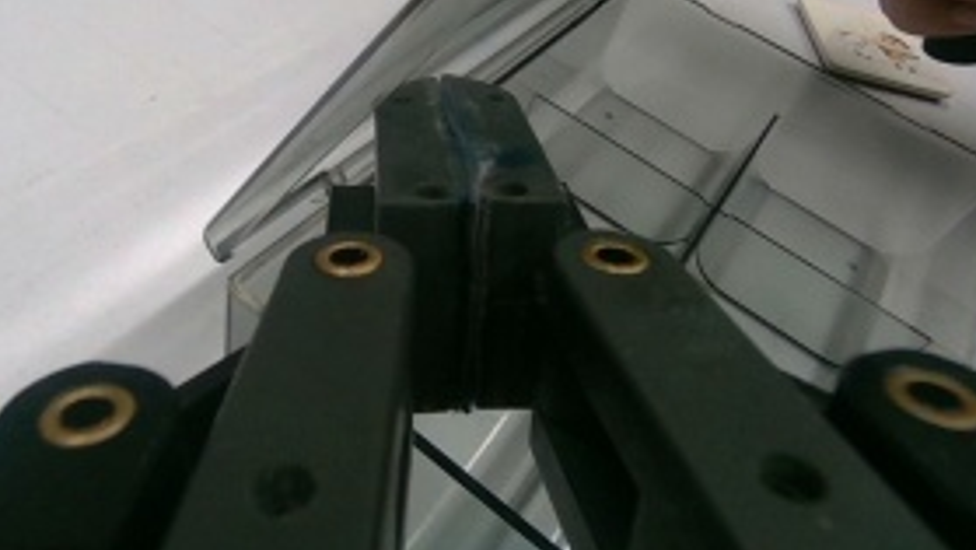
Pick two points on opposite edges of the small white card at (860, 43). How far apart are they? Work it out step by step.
Real span ≈ 6.3 cm
Opposite edges: (810, 30), (942, 66)
Span in pixels = √((942 − 810)² + (66 − 30)²) = 137 px
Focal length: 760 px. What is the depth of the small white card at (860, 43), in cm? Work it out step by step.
Depth = focal length × real span / span in pixels = 760 × 6.3 / 137 = 34.9 cm
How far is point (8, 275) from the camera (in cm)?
17.3
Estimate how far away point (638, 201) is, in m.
0.24
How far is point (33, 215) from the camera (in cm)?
18.6
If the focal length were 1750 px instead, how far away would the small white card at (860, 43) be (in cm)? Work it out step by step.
Depth = focal length × real span / span in pixels = 1750 × 6.3 / 137 = 80.5 cm
